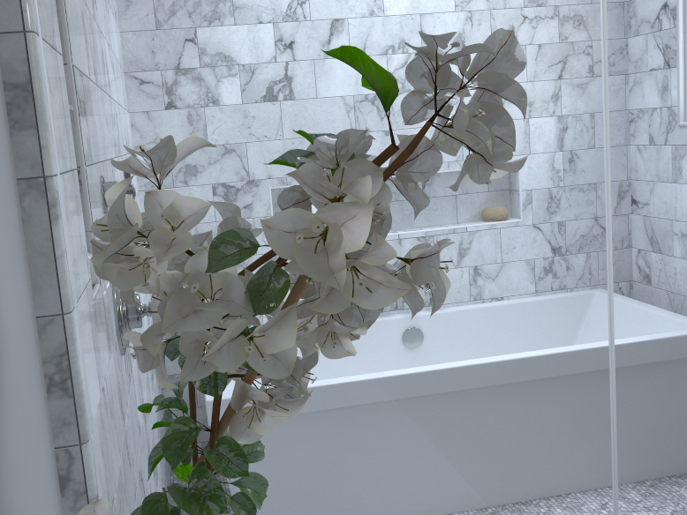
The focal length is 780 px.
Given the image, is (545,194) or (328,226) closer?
(328,226)

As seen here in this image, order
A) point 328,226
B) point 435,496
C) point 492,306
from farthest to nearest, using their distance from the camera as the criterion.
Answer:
point 492,306 > point 435,496 > point 328,226

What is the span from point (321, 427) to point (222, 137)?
233 cm

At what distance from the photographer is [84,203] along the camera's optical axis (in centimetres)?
408

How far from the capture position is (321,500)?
406 centimetres

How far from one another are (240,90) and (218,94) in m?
0.16

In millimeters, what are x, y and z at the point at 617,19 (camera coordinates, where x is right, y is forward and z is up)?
(1841, 5344, 1601)

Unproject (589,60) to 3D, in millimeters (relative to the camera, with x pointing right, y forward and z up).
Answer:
(1639, 5297, 1318)

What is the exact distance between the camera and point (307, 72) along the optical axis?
555 centimetres

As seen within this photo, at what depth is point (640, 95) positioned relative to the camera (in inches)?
202

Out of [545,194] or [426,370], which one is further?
[545,194]

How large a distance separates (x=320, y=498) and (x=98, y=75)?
8.98 ft

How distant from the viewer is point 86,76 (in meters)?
4.38

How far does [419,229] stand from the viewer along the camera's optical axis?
5157 millimetres

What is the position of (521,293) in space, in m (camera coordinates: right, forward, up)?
(1.10, 4.89, -0.22)

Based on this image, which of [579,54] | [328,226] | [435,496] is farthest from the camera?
[579,54]

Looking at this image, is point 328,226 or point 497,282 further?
point 497,282

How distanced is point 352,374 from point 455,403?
38.0 inches

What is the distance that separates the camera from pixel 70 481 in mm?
936

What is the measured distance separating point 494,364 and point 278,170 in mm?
2166

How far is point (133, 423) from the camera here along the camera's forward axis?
3.85 meters

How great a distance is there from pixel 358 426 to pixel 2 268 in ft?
11.6

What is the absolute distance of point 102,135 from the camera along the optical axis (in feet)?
14.6
